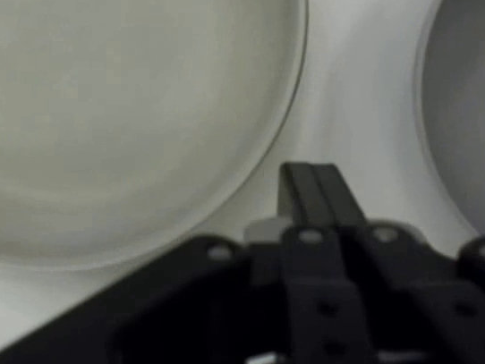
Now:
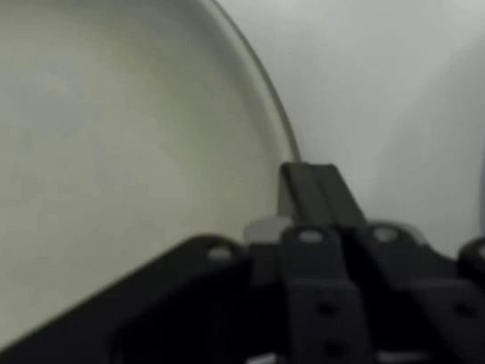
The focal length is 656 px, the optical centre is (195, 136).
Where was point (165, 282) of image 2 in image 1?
on the gripper
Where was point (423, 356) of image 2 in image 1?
on the gripper
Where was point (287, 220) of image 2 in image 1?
on the gripper
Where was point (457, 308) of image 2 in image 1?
on the gripper
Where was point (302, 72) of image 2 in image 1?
out of view
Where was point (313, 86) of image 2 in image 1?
out of view
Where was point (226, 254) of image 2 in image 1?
on the gripper
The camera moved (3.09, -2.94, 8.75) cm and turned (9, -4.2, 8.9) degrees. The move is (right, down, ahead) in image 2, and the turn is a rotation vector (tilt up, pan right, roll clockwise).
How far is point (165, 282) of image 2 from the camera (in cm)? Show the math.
Match in image 1: it moves with the camera, so can't triangulate
Estimated depth ≈ 11.1 cm
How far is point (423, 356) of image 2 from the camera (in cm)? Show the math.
Match in image 1: it moves with the camera, so can't triangulate
Estimated depth ≈ 9.7 cm
